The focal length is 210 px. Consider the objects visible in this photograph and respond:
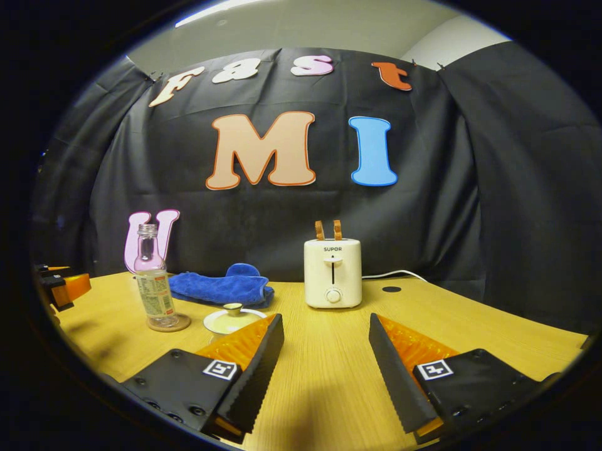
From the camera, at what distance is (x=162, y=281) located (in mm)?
273

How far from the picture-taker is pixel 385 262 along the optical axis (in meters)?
0.627

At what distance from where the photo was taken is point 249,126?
25.46 inches

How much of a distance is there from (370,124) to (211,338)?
83.3 cm

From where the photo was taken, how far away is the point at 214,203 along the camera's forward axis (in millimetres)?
667

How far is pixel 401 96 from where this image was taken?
631 mm

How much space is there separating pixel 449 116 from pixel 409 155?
12.90 inches

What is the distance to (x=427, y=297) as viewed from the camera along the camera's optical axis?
390 millimetres

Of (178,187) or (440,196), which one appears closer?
(440,196)

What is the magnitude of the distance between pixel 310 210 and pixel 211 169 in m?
0.402

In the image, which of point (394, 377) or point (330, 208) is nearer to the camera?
point (394, 377)

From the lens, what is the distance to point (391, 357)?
2.96 inches

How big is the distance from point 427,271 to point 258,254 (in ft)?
1.993

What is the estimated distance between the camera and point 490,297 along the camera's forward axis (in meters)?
0.405

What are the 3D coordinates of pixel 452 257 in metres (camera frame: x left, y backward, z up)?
(-0.532, -0.556, -0.127)

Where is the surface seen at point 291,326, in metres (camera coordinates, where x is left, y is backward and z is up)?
(0.024, -0.329, -0.212)

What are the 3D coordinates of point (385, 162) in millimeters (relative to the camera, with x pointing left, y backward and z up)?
(-288, -626, 255)

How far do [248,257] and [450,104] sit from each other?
111.8 cm

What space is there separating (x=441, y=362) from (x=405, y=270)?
0.645 meters

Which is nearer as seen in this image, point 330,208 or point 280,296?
point 280,296

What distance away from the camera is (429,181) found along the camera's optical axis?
1.904 ft
